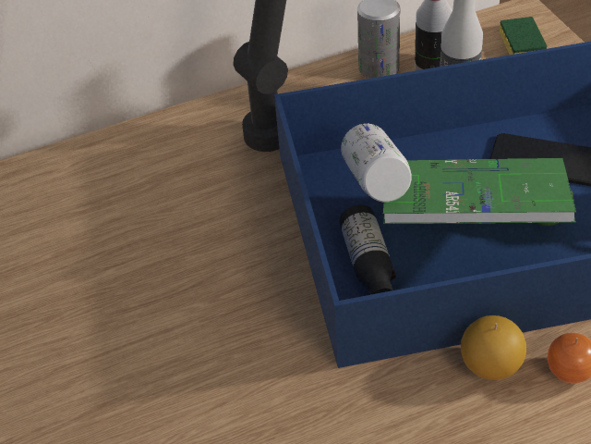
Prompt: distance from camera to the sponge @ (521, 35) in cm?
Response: 173 cm

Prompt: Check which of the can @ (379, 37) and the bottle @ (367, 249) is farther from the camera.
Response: the can

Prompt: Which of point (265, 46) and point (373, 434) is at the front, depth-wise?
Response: point (373, 434)

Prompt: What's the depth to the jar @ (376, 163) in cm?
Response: 133 cm

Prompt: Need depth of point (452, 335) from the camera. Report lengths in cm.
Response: 132 cm

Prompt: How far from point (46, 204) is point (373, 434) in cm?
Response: 61 cm

